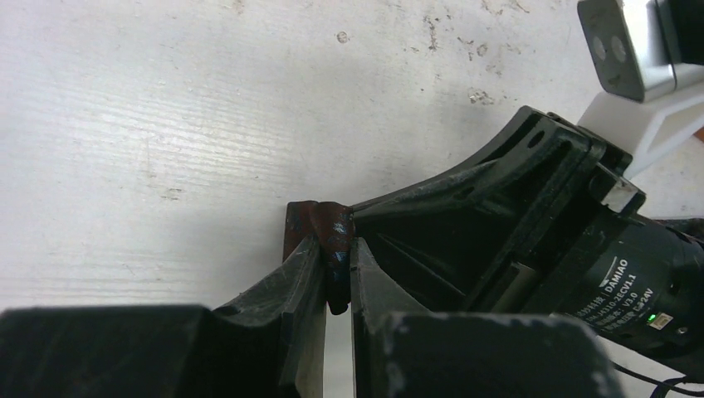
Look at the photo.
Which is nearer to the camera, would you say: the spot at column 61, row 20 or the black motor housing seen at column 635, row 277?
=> the black motor housing seen at column 635, row 277
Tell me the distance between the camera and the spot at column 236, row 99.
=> 19 cm
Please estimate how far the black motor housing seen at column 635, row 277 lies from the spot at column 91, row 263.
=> 23 cm
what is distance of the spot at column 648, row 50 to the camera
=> 12 cm
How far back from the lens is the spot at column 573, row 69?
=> 27 cm
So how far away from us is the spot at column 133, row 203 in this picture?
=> 17 cm
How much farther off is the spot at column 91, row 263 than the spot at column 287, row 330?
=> 10 cm
